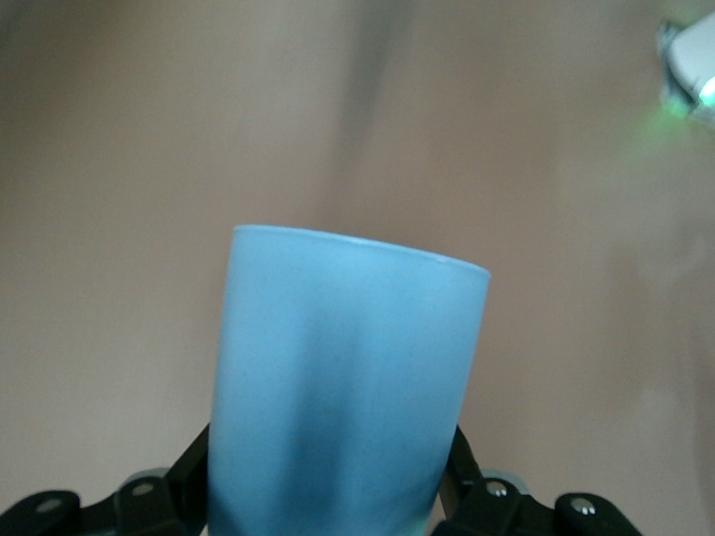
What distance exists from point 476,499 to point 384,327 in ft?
0.167

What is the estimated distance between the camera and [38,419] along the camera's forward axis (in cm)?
37.3

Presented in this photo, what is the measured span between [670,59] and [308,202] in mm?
719

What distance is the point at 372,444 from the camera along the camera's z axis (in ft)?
0.320

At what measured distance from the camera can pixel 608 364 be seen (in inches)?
21.10

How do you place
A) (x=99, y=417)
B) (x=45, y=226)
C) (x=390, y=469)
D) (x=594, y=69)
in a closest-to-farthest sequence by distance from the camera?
(x=390, y=469), (x=99, y=417), (x=45, y=226), (x=594, y=69)

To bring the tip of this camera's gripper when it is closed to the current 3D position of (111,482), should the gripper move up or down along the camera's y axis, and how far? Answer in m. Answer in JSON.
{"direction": "down", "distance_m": 0.120}

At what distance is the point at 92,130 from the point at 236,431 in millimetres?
481

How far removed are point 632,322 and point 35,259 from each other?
0.691 metres

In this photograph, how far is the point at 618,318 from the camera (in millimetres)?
562

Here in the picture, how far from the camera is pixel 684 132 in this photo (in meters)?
0.715

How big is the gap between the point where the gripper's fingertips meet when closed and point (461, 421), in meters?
0.340

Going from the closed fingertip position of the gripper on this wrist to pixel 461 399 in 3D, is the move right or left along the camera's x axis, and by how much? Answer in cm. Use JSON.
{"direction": "right", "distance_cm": 3.7}

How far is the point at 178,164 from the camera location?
0.473 m

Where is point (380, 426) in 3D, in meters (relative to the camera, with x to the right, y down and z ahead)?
(0.004, 0.034, 0.097)

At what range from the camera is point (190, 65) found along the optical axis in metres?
0.513

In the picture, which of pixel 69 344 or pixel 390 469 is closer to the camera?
pixel 390 469

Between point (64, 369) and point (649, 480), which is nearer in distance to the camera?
point (64, 369)

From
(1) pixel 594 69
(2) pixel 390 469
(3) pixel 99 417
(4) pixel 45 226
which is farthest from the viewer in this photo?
(1) pixel 594 69

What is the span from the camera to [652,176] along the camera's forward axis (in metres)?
0.661

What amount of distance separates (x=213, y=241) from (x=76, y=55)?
26.6 centimetres

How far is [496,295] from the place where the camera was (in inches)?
20.72

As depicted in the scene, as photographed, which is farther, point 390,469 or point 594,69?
point 594,69

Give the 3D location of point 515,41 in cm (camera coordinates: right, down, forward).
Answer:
(24.3, -36.3, 67.5)

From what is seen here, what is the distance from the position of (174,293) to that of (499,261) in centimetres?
37.9

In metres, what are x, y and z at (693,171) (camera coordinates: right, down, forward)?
(0.534, -0.163, 0.689)

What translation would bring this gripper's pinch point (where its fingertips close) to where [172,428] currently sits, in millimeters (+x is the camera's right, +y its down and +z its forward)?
(-163, 81, 232)
